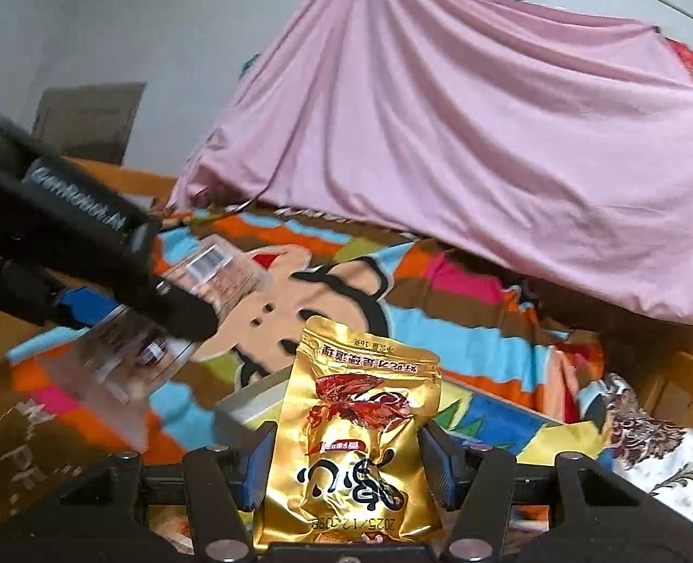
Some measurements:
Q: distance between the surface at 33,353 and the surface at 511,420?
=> ~514 millimeters
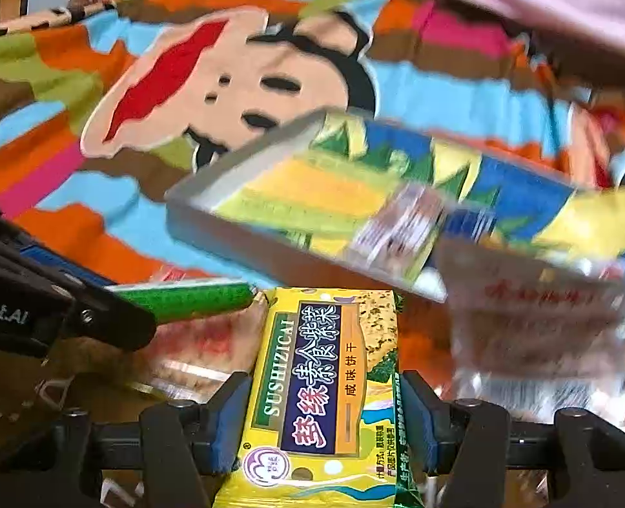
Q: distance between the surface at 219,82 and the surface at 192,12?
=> ~169 millimeters
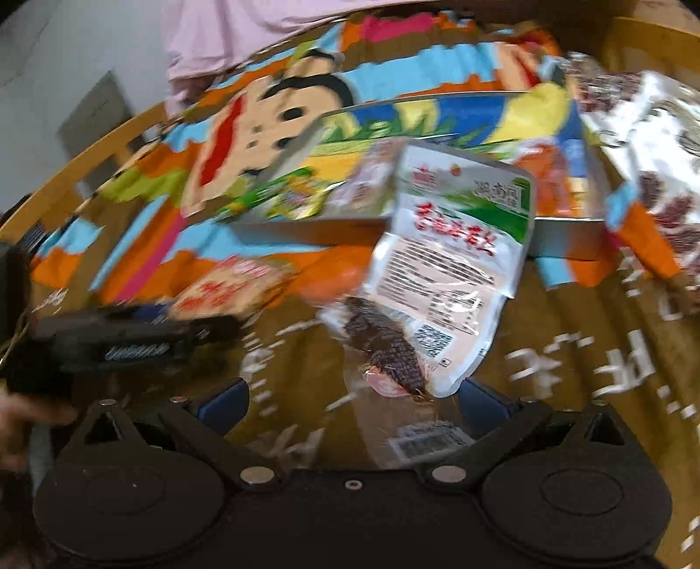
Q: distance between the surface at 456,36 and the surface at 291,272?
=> ~463 millimeters
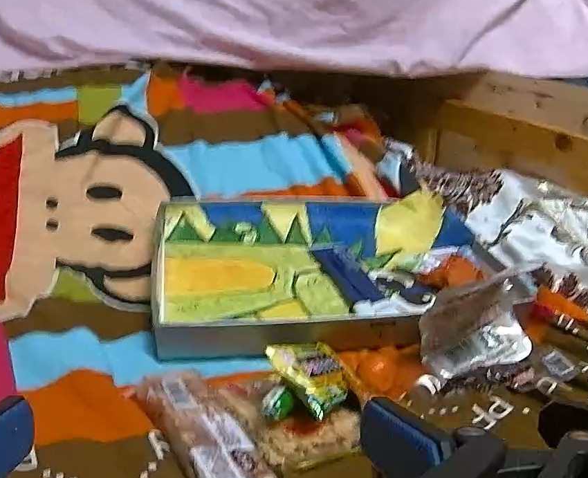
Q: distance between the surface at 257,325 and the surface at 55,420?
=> ~166 millimeters
